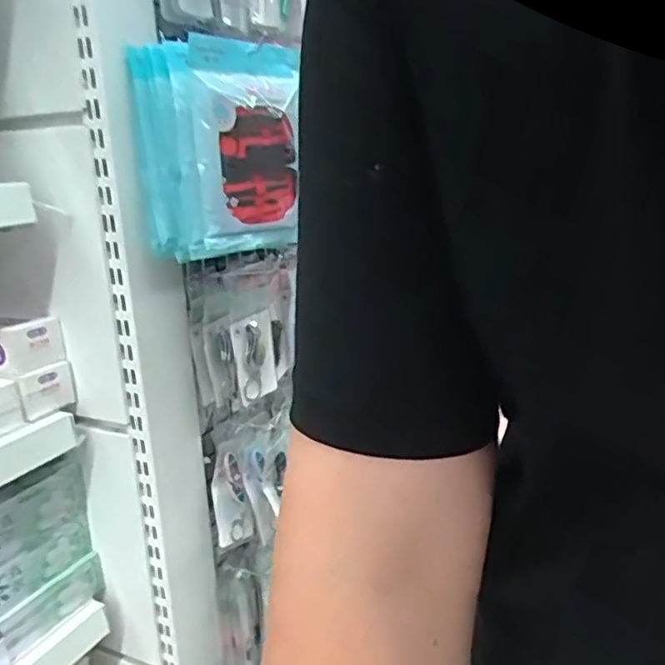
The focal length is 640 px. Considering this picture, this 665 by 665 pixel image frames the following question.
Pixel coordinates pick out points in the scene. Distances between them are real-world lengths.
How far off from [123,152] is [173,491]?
35.1 centimetres

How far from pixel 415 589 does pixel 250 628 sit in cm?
60.4

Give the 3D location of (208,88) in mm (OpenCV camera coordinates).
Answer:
(-108, -214, 562)

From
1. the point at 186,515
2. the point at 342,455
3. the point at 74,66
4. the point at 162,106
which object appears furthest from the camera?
the point at 186,515

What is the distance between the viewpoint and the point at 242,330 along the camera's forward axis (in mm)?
670

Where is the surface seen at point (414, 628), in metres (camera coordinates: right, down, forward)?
(0.033, 0.121, 0.262)

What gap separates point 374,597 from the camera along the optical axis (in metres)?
0.254

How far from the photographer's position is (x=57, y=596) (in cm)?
66.3

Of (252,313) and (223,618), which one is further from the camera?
(223,618)

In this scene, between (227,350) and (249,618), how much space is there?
348mm

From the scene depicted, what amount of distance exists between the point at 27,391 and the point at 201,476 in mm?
213

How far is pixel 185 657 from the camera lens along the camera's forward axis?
0.719 m

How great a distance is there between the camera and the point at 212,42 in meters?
0.560

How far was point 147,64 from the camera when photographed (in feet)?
1.844

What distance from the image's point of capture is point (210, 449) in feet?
2.412

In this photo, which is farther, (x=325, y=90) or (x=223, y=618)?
(x=223, y=618)

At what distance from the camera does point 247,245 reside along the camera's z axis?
2.061 feet

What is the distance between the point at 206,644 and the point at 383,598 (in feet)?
1.889

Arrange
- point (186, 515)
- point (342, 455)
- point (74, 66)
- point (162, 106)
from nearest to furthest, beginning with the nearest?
point (342, 455), point (162, 106), point (74, 66), point (186, 515)

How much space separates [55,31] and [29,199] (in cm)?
16.6

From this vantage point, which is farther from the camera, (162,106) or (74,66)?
(74,66)

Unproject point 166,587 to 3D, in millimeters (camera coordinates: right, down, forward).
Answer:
(-180, 276, 694)

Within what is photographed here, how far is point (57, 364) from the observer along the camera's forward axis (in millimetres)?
639
